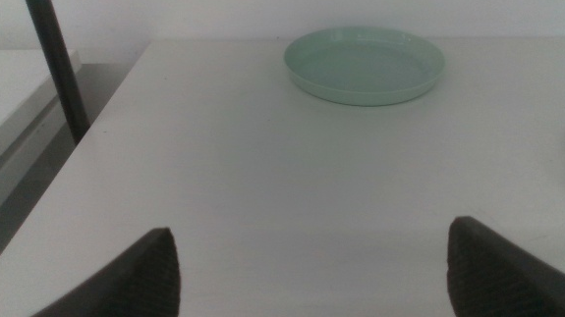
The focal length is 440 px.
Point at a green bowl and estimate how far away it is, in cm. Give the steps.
Pixel: (358, 66)
Edge pixels: (287, 66), (443, 66)
Size in pixels = 443 - 287 = 156 px
True size ≈ 18.2 cm
Distance from the camera = focal length × true size / size in pixels = 440 × 18.2 / 156 = 51.3 cm
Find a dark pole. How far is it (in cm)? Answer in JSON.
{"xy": [63, 63], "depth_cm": 40.3}
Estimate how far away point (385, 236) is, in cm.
31.1
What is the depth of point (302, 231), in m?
0.316
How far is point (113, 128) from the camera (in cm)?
43.7
